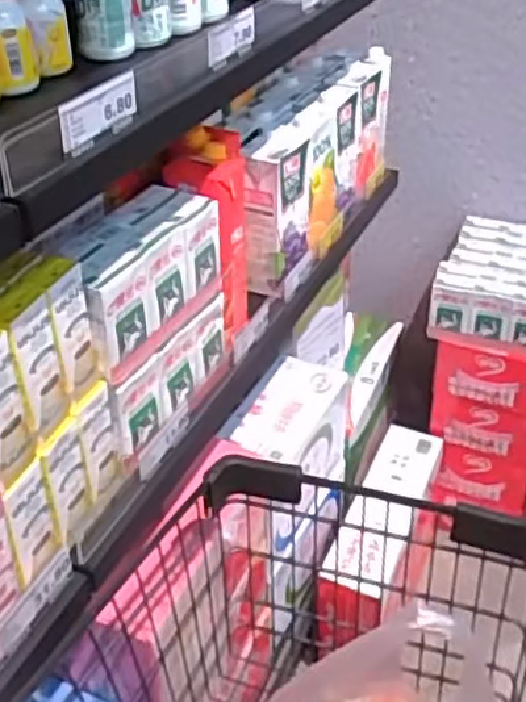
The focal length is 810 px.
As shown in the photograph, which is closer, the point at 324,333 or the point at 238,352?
the point at 238,352

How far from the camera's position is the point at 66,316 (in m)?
0.651

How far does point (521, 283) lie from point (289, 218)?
0.516m

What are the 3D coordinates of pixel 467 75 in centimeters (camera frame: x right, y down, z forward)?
(37.1, -49.9, 142.1)

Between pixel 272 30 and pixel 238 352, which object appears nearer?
pixel 272 30

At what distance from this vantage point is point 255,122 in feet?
3.411

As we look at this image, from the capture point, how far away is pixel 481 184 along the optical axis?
151.5 cm

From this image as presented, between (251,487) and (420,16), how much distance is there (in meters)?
0.983

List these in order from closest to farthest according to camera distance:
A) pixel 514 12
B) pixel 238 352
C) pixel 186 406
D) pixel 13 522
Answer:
pixel 13 522, pixel 186 406, pixel 238 352, pixel 514 12

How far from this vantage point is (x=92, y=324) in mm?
687

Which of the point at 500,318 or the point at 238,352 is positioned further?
the point at 500,318

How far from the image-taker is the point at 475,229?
59.67 inches

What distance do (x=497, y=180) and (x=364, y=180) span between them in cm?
36.3

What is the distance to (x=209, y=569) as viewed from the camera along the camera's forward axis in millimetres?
856

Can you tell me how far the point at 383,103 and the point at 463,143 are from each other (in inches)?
10.68

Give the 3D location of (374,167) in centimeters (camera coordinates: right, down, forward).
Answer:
(18.1, -29.9, 129.2)

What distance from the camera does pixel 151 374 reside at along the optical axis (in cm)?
78.1

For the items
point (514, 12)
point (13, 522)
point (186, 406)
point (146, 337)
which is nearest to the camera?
point (13, 522)

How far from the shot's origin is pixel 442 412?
1.514 meters

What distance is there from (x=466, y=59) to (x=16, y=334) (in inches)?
43.42

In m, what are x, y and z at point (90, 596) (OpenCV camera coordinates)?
(-0.150, 0.211, 0.723)

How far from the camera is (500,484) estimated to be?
4.976 feet

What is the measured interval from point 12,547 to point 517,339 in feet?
3.153
